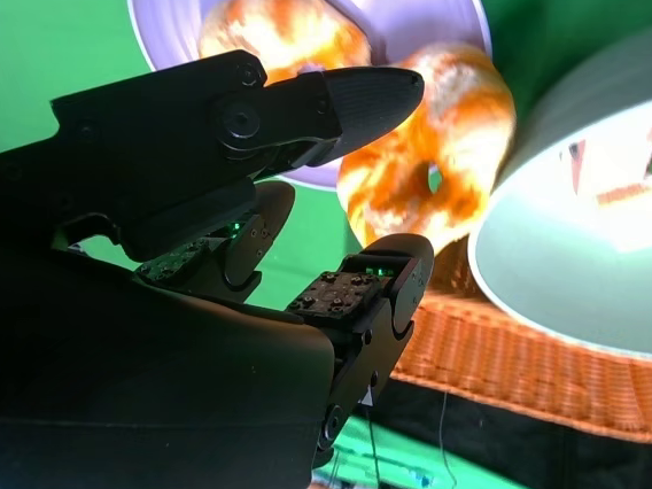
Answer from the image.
* **the point at (412, 44) depth (from camera):** 231mm
* **the point at (180, 33) camera range:** 272mm
* **depth order the point at (435, 394) vs the point at (111, 47) - farther:** the point at (435, 394)
* **the point at (284, 2) camera depth:** 214mm
